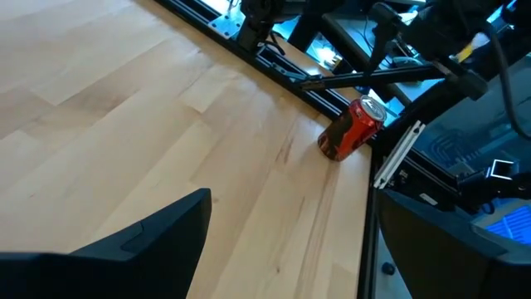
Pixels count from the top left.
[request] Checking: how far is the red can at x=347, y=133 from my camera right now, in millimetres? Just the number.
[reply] 463
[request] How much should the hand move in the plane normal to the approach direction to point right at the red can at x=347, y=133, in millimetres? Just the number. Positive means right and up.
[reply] 125, -72
